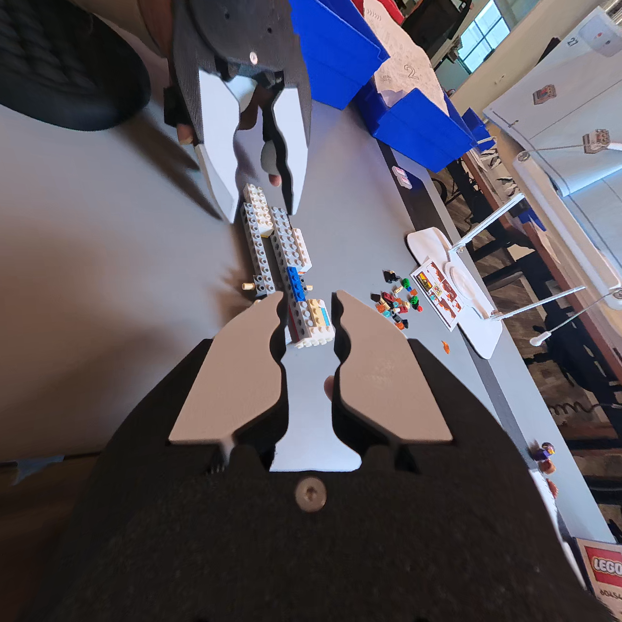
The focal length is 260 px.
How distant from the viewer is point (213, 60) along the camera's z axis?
167 millimetres

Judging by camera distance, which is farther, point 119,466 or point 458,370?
point 458,370

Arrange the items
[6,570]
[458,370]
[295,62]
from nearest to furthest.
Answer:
1. [6,570]
2. [295,62]
3. [458,370]

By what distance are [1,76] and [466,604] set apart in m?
0.295

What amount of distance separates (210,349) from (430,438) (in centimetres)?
7.1

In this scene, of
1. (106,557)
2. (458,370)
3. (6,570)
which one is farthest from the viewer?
(458,370)

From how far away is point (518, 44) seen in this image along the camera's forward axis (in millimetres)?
3536

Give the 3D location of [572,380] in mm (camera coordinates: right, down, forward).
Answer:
(1687, 448, 1682)

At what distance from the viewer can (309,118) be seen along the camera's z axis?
0.216m

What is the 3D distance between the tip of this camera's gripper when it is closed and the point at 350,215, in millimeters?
238

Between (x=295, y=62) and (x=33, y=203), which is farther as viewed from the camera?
(x=295, y=62)

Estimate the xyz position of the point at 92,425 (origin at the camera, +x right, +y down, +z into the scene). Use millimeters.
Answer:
(-103, 54, 124)

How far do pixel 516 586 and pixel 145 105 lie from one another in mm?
333

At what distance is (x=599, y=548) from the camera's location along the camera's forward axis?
0.300 metres

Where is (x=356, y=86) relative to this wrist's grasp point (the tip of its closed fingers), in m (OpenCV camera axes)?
(0.079, -0.376, 0.302)

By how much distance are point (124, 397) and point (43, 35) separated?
248 mm

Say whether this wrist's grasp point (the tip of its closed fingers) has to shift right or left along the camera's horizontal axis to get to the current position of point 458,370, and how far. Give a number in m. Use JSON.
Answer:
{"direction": "right", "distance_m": 0.189}

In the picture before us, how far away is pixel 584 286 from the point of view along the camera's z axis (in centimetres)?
29.9

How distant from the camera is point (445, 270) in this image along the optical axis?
429mm

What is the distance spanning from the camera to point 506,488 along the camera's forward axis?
54 millimetres

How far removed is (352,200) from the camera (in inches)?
14.41

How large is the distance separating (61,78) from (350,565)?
0.284m

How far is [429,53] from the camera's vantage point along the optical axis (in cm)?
279.8

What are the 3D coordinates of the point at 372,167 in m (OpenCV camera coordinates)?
(0.108, -0.252, 0.459)

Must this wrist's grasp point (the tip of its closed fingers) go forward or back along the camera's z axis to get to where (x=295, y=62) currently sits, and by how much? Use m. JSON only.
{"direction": "forward", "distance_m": 0.053}

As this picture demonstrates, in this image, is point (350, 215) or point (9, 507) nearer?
point (9, 507)

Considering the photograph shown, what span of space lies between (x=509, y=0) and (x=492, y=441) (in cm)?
709.4
